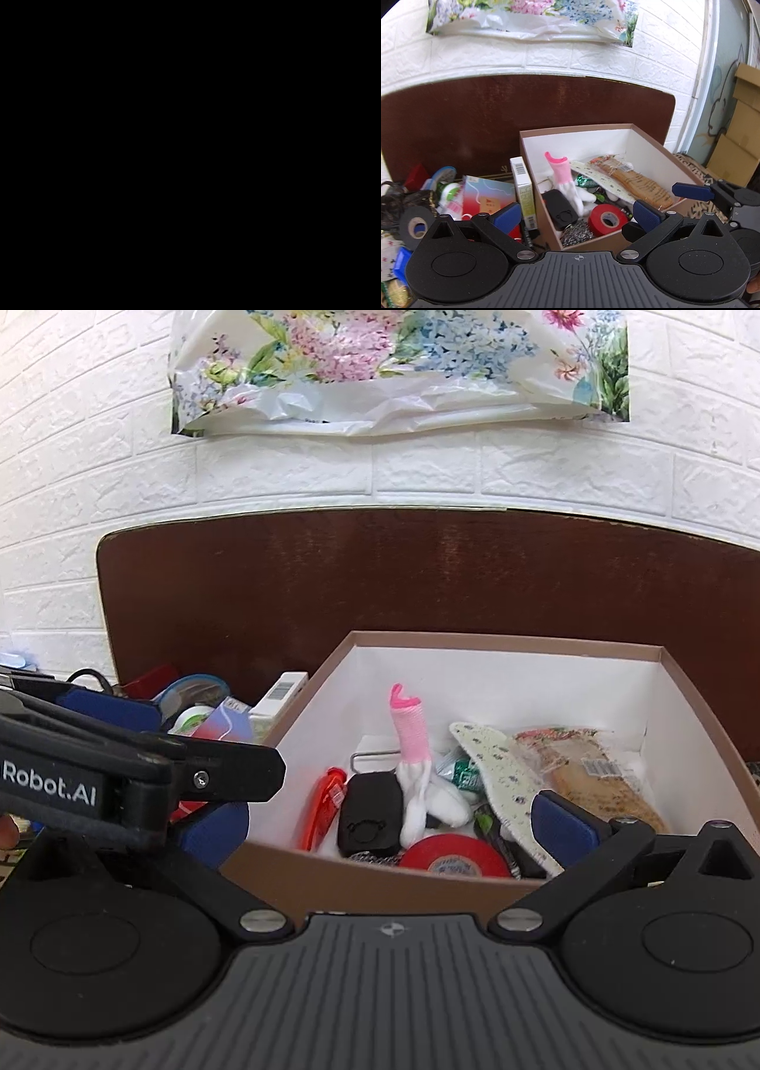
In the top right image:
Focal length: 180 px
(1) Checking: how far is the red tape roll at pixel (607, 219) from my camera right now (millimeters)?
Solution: Roughly 313 millimeters from the viewpoint.
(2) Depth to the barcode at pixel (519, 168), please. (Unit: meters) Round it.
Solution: It's about 0.25 meters away.
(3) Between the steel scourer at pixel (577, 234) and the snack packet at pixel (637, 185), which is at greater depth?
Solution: The snack packet is deeper.
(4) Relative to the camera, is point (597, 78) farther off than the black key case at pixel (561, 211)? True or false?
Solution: True
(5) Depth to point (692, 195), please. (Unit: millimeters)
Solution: Somewhere near 184 millimeters.
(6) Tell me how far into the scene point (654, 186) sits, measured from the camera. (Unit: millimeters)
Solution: Its depth is about 361 millimeters.
